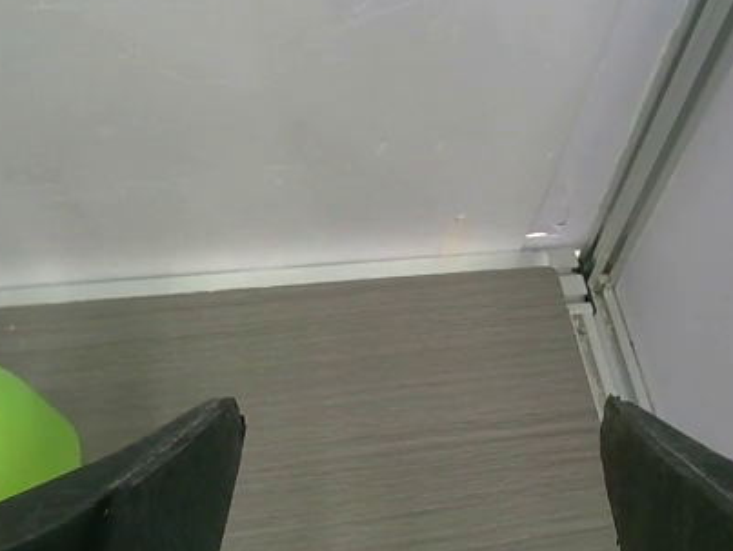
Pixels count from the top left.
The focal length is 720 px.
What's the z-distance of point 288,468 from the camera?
0.498 m, roughly.

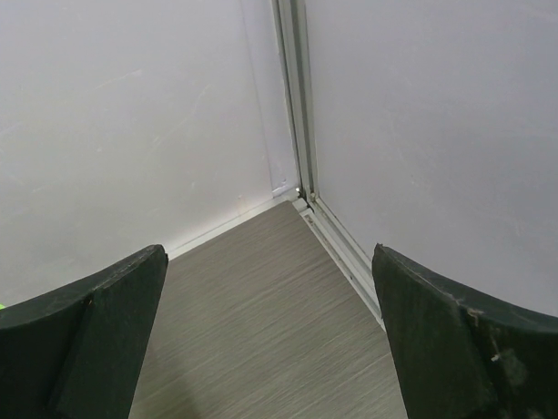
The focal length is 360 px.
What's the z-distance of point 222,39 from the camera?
0.441 m, roughly.

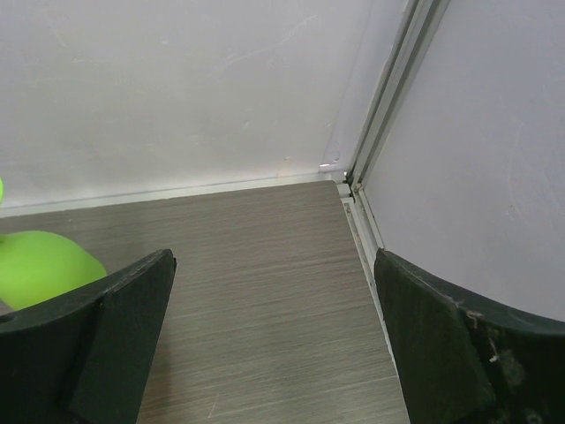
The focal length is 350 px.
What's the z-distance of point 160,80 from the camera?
0.417 m, roughly.

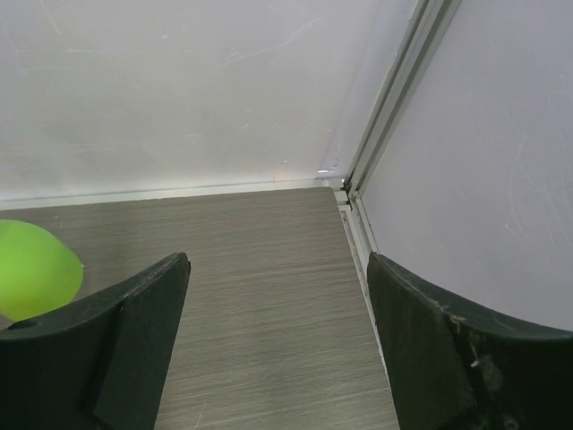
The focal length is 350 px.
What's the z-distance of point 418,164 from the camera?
0.459 m, roughly.

